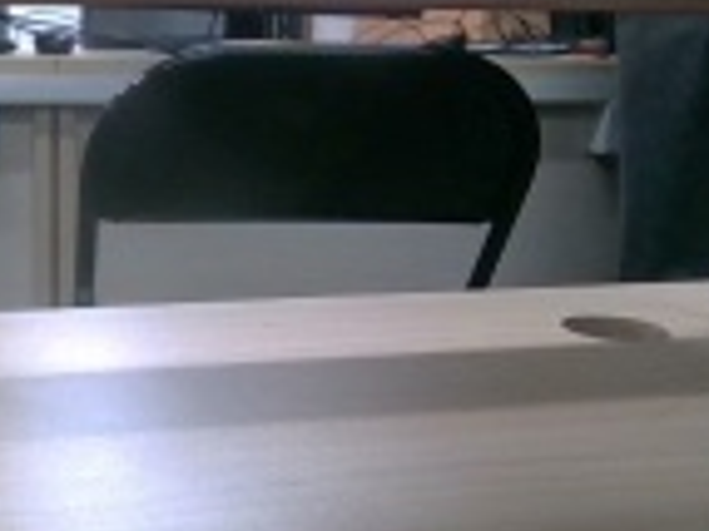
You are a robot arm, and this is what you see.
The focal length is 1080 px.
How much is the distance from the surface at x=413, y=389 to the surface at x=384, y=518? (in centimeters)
13.3
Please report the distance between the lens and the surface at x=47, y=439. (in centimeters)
35.0
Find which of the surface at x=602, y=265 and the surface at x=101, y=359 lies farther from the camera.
surface at x=602, y=265
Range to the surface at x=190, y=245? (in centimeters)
156.1
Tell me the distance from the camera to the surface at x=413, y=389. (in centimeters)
43.9
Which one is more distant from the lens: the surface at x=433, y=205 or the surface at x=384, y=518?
surface at x=433, y=205
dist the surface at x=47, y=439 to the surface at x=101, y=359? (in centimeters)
10.2
